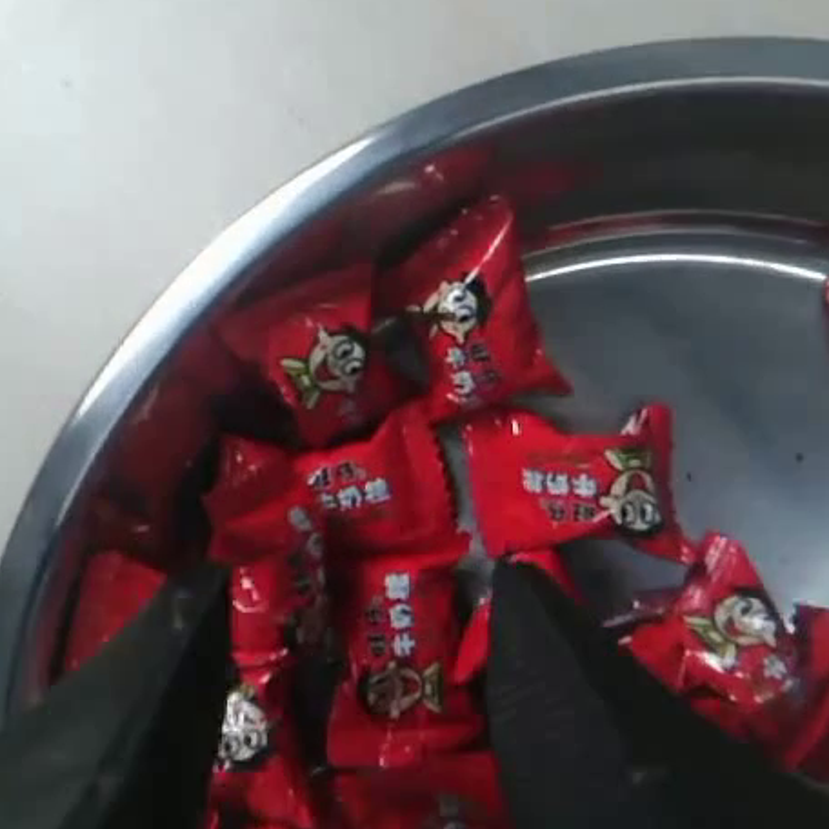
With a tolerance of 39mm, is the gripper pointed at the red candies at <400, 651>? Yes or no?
Yes
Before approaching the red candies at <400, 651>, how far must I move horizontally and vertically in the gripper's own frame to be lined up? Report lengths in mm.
Move 6mm to the right and 25mm down.
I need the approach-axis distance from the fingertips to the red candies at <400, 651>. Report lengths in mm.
The red candies at <400, 651>: 26mm.
